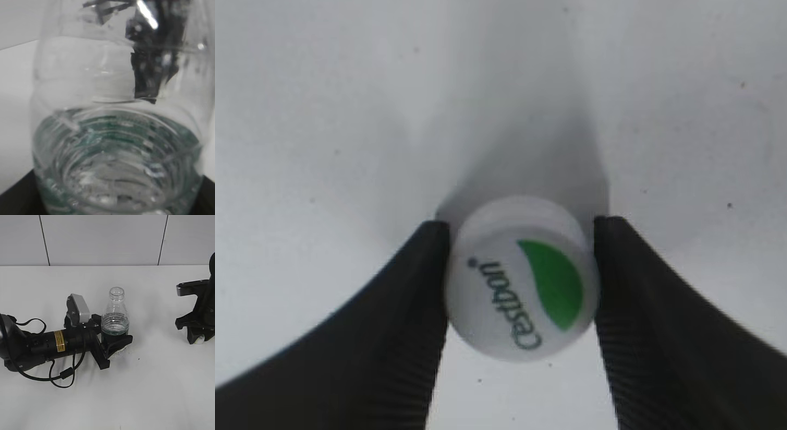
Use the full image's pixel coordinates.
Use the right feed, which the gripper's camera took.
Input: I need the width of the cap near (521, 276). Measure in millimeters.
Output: 30 mm.
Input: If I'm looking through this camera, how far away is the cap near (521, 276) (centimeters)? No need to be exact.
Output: 10 cm.
